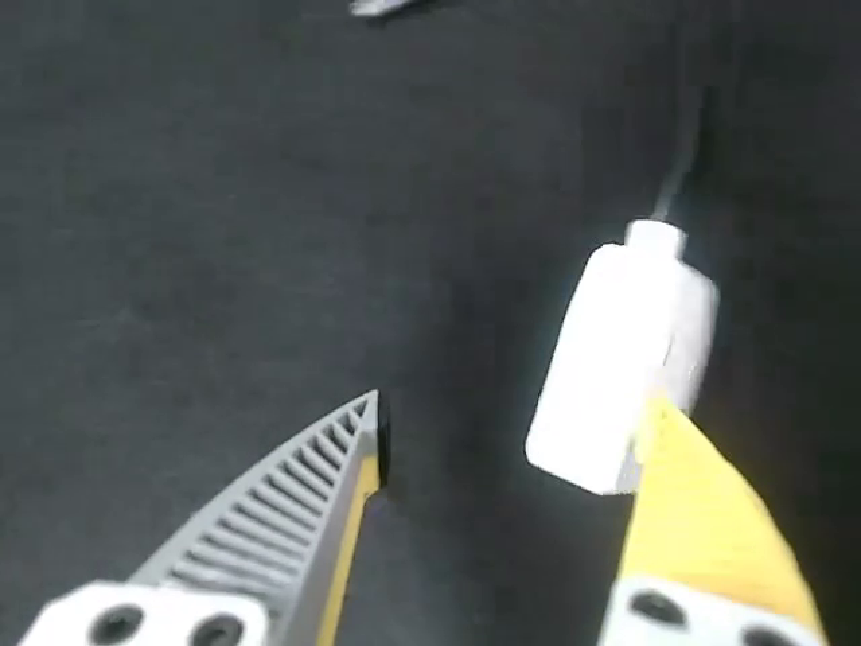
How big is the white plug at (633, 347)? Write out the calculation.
Actual size ≈ 5.3 cm
Edge pixels: (589, 489), (671, 226)
Size in pixels = √((671 - 589)² + (489 - 226)²) = 275 px
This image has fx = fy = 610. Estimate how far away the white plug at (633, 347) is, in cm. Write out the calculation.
Depth = focal length · actual size / size in pixels = 610 · 5.3 / 275 = 11.8 cm
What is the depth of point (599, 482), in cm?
11.4
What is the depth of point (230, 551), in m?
0.087
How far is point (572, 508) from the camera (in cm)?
15.0
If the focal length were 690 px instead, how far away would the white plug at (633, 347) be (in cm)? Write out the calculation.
Depth = focal length · actual size / size in pixels = 690 · 5.3 / 275 = 13.3 cm
